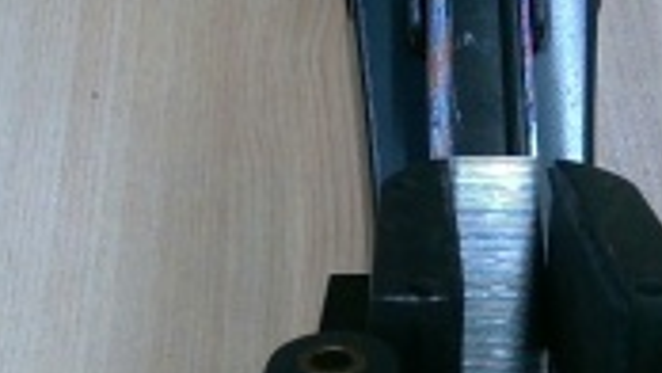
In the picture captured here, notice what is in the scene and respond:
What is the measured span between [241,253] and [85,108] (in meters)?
0.049

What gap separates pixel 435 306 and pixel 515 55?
69 mm

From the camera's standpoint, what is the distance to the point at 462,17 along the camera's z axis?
0.139 metres

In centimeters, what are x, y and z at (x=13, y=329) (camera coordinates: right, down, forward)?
(-6.3, 2.9, 17.5)

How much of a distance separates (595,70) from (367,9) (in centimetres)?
4.7

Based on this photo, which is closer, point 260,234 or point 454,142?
point 454,142

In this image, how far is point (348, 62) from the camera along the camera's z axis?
18.0 cm

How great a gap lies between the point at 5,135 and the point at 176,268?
0.166 ft

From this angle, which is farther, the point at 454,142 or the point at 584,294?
the point at 454,142

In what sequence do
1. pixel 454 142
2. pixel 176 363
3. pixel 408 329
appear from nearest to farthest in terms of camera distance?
pixel 408 329
pixel 454 142
pixel 176 363

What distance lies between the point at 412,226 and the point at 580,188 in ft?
0.069

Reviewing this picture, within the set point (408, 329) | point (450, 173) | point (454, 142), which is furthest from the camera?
point (454, 142)

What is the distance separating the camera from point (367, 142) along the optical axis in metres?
0.173

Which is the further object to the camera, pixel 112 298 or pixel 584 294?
pixel 112 298

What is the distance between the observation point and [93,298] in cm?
17.4

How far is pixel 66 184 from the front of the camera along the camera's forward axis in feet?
0.600

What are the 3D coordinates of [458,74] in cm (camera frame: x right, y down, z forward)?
(2.2, -1.9, 13.6)

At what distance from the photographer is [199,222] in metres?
0.175

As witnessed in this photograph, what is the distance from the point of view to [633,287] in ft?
0.238

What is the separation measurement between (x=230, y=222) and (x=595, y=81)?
7.9 centimetres

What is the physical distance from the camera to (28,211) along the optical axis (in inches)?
7.18

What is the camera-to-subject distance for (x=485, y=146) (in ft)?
0.431

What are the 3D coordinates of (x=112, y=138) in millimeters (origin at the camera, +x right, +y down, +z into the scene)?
(-46, -10, 184)
